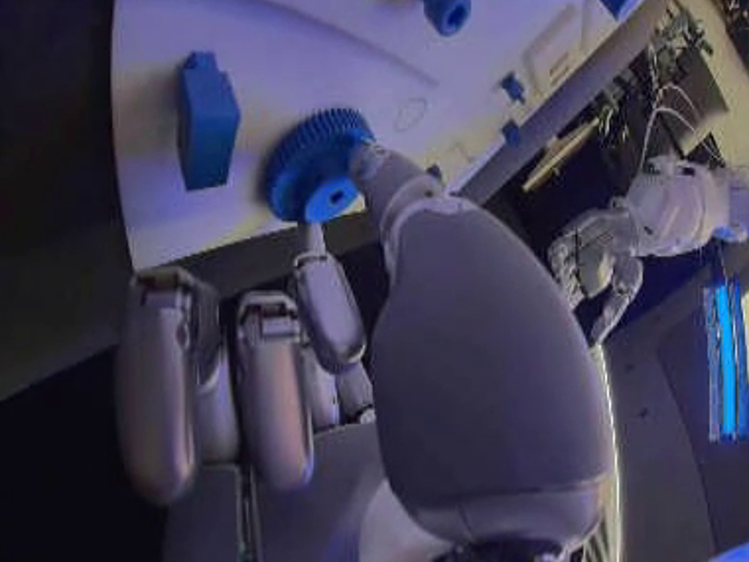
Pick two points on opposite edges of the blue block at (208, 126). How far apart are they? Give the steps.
True size ~ 3.2 cm
Endpoints: (208, 54), (208, 186)
Size in the image = 186 - 54 = 132 px
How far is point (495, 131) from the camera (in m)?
0.277
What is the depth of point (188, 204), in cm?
10.1
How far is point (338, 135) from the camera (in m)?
0.113
